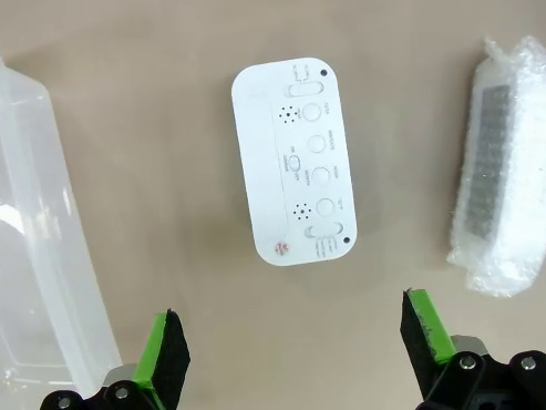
Looking at this photo, what's the depth of pixel column 538, row 96?
about 22.0 centimetres
Looking at this photo, what's the depth of pixel column 374, row 4?
about 28.5 centimetres
Looking at this photo, what's the depth of the bare white clock at column 294, row 178?
about 26.0 centimetres
Looking at this photo, what's the depth of pixel column 7, row 154?
about 20.4 centimetres
Looking at this photo, what's the depth of pixel column 477, row 121?
about 26.9 centimetres
Looking at this photo, what's the depth of pixel column 81, row 104?
about 29.9 centimetres
how much behind pixel column 494, row 181 is pixel column 480, row 48
about 4.6 centimetres
